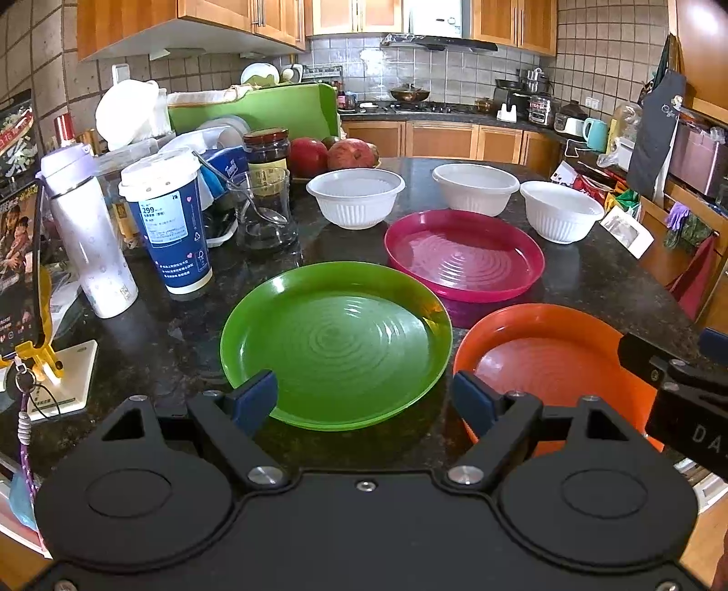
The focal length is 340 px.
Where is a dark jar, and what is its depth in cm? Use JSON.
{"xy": [266, 150], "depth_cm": 43.6}
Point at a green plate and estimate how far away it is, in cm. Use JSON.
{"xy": [337, 341], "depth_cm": 29.2}
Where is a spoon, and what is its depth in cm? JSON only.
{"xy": [269, 214], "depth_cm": 42.0}
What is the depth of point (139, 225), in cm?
29.3
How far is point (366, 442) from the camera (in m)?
0.22
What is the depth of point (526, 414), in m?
0.08
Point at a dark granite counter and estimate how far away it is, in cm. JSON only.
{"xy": [592, 282], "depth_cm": 36.3}
